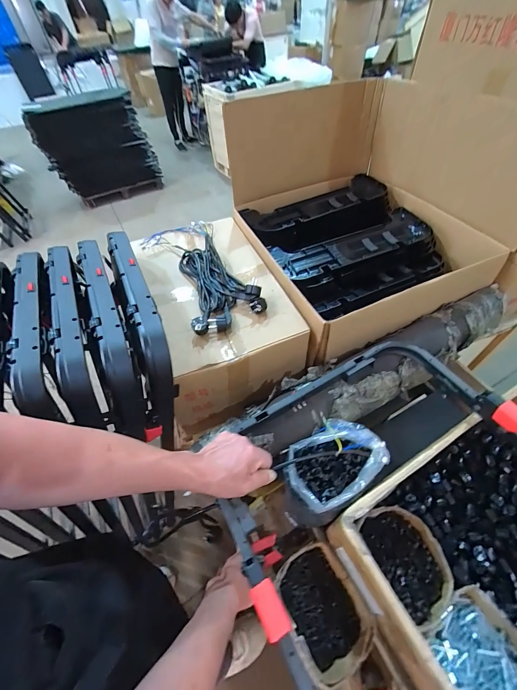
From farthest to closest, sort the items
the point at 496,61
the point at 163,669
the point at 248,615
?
the point at 248,615, the point at 496,61, the point at 163,669

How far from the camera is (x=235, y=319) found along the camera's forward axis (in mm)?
656

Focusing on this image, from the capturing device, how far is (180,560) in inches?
43.65

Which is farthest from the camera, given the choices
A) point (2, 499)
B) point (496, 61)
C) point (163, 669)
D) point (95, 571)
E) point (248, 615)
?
point (248, 615)

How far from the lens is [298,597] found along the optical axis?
1.683ft

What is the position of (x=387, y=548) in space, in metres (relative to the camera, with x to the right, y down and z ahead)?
(0.240, 0.381, 0.530)

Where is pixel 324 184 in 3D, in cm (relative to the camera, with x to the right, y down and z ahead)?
(23.2, -56.1, 98.9)

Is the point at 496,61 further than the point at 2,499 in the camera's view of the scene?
Yes

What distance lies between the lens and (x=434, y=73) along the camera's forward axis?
717 millimetres

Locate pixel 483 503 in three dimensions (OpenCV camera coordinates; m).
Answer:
(0.446, 0.313, 0.563)

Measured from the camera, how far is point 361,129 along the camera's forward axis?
86.2 centimetres

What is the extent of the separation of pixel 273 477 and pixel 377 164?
1038mm

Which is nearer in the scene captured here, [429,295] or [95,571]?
[95,571]

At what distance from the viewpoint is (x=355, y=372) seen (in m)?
0.583

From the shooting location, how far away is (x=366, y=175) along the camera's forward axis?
97.4cm

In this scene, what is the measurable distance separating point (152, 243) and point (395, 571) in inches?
37.60

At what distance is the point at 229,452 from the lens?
44.5 centimetres

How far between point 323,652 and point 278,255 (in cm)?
84.5

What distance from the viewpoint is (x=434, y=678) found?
0.357 meters

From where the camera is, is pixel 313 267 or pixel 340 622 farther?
pixel 313 267

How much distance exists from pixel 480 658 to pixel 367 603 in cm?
17.3

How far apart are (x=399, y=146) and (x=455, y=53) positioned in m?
0.269

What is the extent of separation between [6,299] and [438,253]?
1.183 metres
